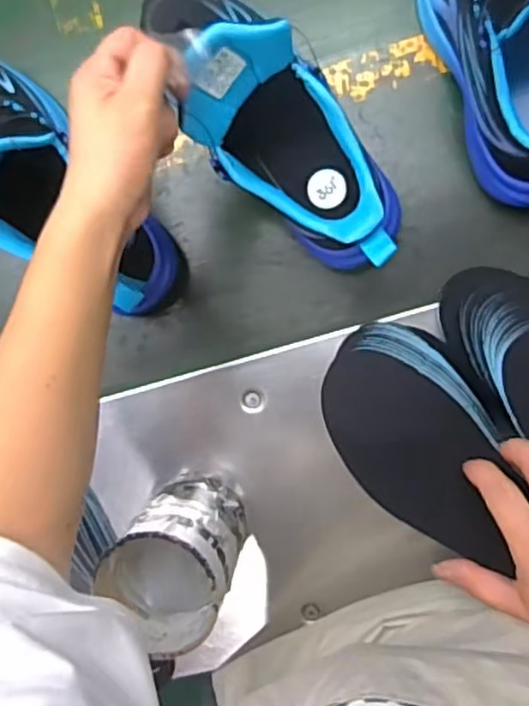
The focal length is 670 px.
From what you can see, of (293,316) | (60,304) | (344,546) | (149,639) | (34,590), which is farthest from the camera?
(344,546)

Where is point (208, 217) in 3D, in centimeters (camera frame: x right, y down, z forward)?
(-4.4, -10.8, 53.4)

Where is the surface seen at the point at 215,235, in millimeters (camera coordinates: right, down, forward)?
(-39, -94, 537)

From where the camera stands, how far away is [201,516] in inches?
17.98

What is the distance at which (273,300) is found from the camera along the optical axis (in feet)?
1.756

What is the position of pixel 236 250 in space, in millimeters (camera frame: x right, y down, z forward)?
(-23, -81, 537)

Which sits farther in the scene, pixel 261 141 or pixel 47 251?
pixel 261 141

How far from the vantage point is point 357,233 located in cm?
41.3

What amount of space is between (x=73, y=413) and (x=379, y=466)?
19.0 cm

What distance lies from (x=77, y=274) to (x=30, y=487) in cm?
10.6

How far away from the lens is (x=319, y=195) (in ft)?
1.602

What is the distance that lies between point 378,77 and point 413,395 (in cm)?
25.5

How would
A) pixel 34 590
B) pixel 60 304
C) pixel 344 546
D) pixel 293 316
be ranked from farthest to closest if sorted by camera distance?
pixel 344 546, pixel 293 316, pixel 60 304, pixel 34 590

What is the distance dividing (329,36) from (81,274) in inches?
11.92

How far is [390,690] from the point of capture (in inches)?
9.98

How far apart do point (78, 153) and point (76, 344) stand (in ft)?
0.323

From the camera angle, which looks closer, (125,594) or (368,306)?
(125,594)

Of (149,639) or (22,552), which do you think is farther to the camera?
(149,639)

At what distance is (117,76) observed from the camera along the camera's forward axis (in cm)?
34.4

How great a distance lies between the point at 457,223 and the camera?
0.508 m

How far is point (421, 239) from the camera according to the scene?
20.25 inches

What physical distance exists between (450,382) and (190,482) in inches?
8.57

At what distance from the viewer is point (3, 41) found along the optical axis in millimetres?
537
